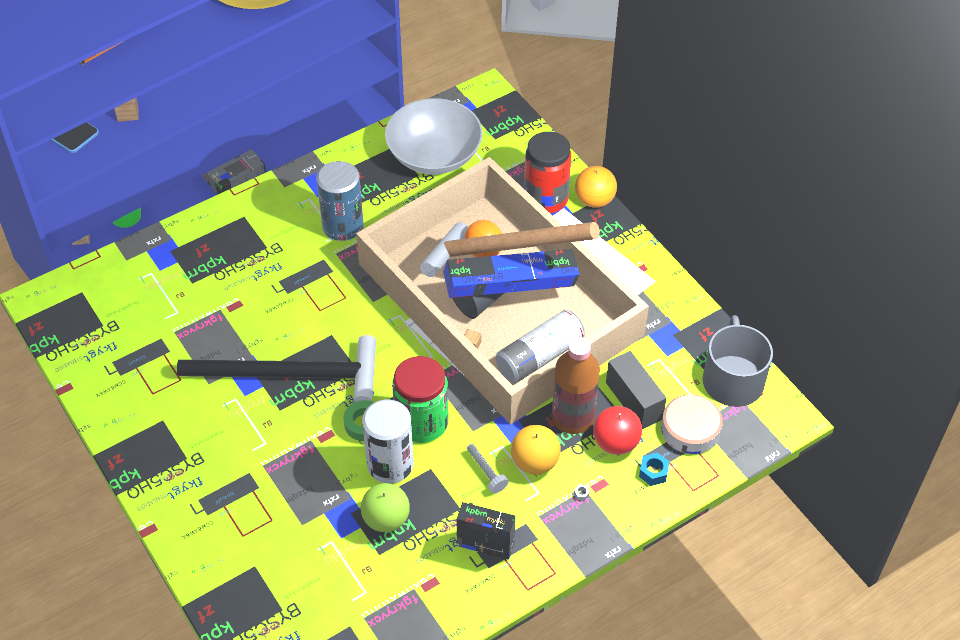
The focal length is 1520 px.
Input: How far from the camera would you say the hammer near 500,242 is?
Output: 2.22 metres.
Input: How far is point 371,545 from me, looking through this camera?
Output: 2.08 metres.
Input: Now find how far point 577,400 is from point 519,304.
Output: 0.26 metres.
